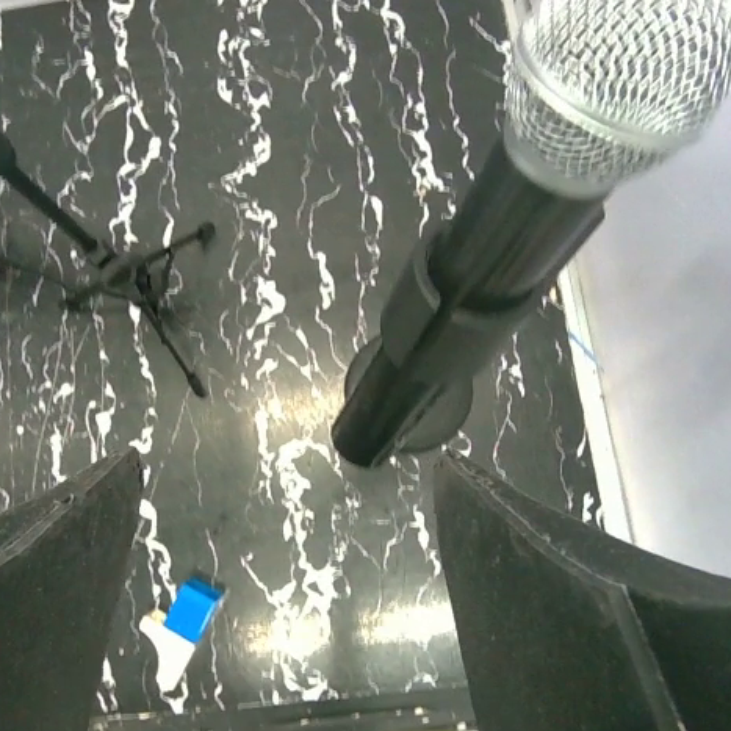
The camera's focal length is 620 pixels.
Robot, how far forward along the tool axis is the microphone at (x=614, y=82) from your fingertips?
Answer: 5.3 cm
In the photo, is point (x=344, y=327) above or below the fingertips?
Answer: above
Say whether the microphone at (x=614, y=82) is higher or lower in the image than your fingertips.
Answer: higher
